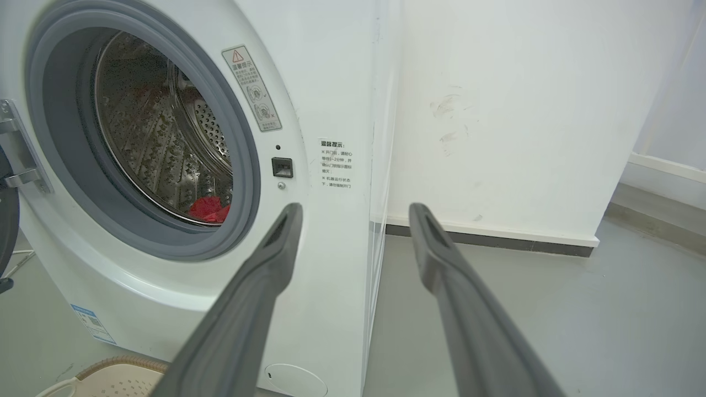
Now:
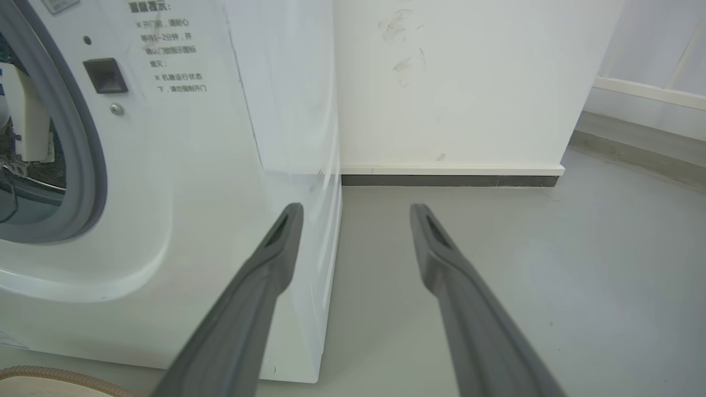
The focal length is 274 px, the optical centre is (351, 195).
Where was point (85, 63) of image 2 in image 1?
[272, 158]
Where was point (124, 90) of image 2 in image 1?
[291, 176]
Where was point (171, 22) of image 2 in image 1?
[342, 153]
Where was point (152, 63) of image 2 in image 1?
[323, 170]
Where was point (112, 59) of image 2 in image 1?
[290, 159]
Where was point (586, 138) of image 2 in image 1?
[623, 212]
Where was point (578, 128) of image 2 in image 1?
[614, 200]
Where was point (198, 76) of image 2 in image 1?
[348, 180]
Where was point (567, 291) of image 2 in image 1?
[596, 361]
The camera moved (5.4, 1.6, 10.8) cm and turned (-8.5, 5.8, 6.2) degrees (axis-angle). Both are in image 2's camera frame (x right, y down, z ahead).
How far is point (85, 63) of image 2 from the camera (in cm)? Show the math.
Same point in image 1: (272, 158)
Lens distortion: too large to triangulate
Depth ≈ 16.8 cm
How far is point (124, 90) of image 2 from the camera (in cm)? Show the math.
Same point in image 1: (291, 176)
Lens distortion: small
Without the rotation = (291, 176) rotated by (8.5, -5.8, -6.2) degrees = (256, 142)
Disparity in x = 256 - 124 = 132 px
Pixels from centre = 256 - 351 = -95 px
Depth = (focal length * move right - pixels from centre * move ahead) / disparity = (274 * 5.4 - (-95) * 10.8) / 132 = (1479.6 - (-1026)) / 132 = 2505.6 / 132 = 19.0 cm
